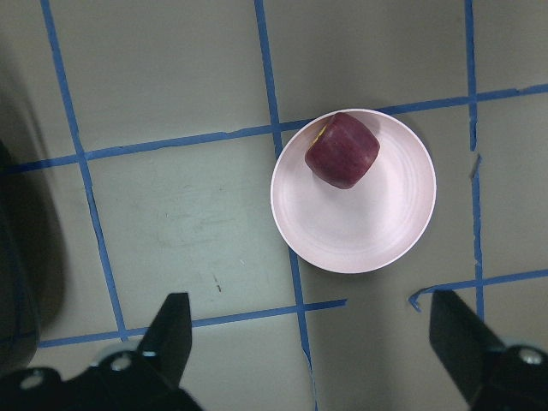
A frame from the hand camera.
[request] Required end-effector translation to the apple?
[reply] 4.7 cm right, 4.0 cm up, 26.6 cm forward
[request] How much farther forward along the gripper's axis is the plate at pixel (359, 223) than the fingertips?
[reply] 33.8 cm
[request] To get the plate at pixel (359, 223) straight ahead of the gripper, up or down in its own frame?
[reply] down
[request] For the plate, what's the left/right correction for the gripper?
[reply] 7.8 cm right
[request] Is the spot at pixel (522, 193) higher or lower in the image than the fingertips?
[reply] higher
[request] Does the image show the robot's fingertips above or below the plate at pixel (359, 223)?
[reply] below
